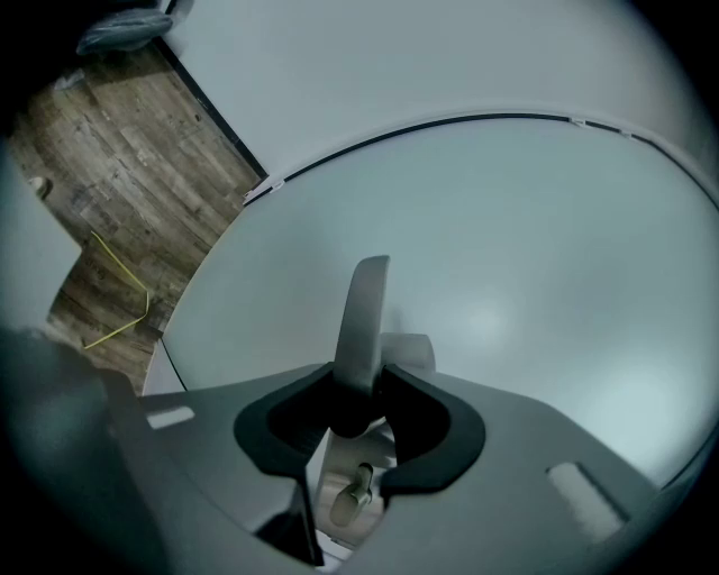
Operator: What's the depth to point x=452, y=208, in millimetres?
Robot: 219
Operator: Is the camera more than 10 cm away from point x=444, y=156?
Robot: yes
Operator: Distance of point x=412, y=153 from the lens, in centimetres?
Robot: 35.6
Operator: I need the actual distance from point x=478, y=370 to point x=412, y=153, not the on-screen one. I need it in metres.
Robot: 0.470
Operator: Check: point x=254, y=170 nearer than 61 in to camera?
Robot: yes
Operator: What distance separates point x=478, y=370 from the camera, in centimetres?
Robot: 12.1
